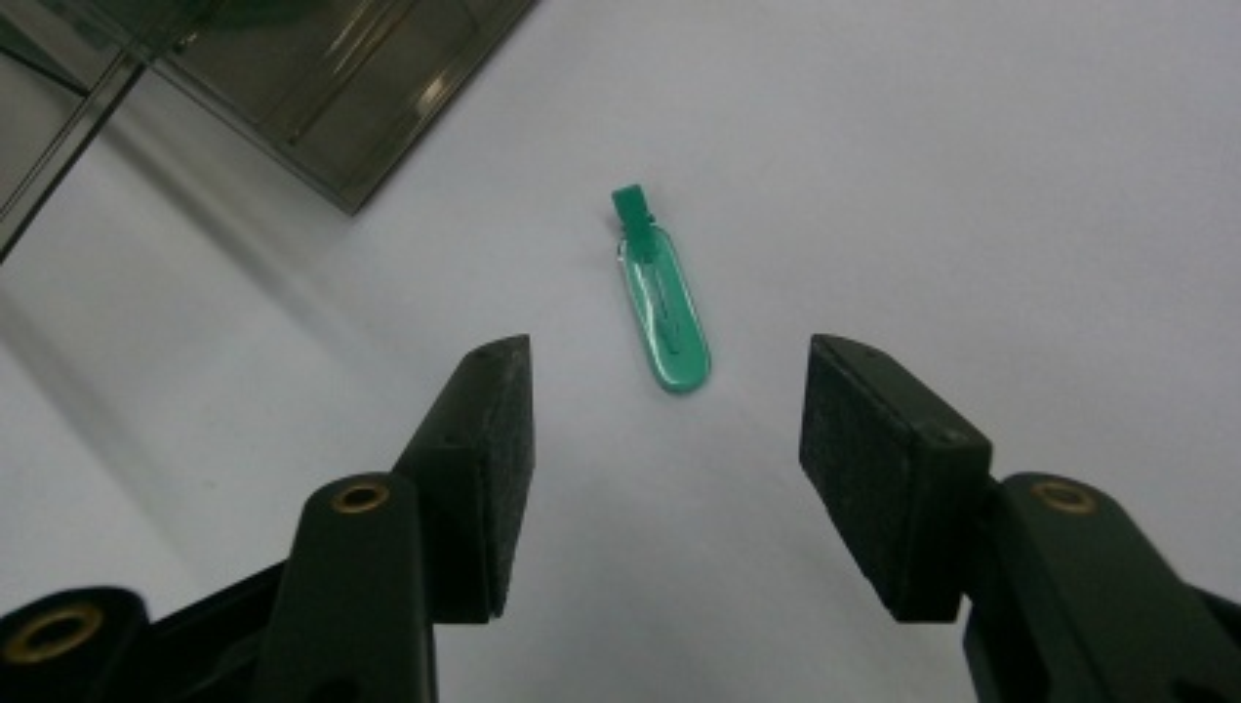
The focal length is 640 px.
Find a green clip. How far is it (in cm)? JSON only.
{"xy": [665, 303], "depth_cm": 16.2}
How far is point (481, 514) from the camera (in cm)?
7.3
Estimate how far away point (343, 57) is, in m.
0.15
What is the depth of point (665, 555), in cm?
15.2
